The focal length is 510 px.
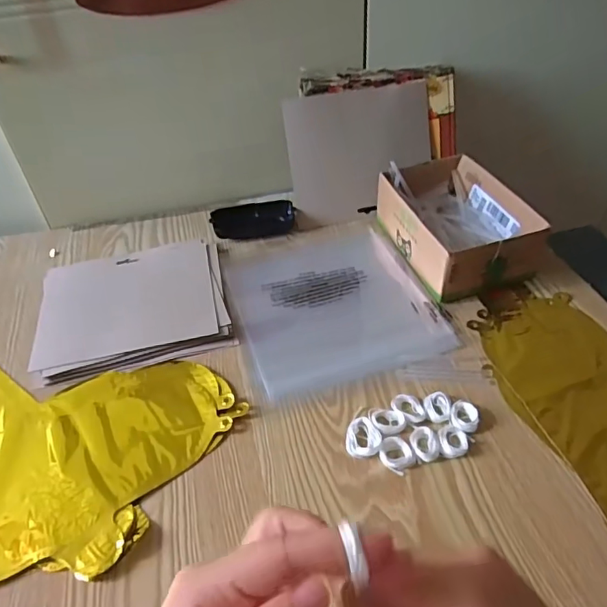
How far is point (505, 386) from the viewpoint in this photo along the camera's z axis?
0.482 m

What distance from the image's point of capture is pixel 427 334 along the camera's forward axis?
53.2 cm

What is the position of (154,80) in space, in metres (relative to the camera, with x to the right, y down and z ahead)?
(-0.201, -0.301, 0.686)

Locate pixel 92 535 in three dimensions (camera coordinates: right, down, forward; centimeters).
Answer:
(-16.5, 18.1, 39.6)

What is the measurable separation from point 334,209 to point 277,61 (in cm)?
24.6

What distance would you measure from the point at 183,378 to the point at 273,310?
12.7cm

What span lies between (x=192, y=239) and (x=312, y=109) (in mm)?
230

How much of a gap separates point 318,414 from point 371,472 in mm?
74

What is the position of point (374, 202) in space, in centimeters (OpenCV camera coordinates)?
(9.8, -13.9, 70.1)

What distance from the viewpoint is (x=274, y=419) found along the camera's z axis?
18.44 inches

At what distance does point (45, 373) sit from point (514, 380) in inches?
18.46

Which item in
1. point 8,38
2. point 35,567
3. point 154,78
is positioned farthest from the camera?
point 154,78

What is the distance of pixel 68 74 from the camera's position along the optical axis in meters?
0.614

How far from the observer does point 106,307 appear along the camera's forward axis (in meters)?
0.592

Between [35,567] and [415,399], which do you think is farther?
[415,399]

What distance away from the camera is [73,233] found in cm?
71.8

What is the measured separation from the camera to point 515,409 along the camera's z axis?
46.2 centimetres

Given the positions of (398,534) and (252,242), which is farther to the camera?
(252,242)

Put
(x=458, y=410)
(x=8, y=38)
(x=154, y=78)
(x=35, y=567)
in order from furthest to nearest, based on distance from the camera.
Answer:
1. (x=154, y=78)
2. (x=8, y=38)
3. (x=458, y=410)
4. (x=35, y=567)

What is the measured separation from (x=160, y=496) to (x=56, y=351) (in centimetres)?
21.8

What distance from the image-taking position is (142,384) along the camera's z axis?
50.9 cm

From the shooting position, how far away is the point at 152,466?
43.8 centimetres

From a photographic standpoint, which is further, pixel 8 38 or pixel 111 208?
pixel 111 208
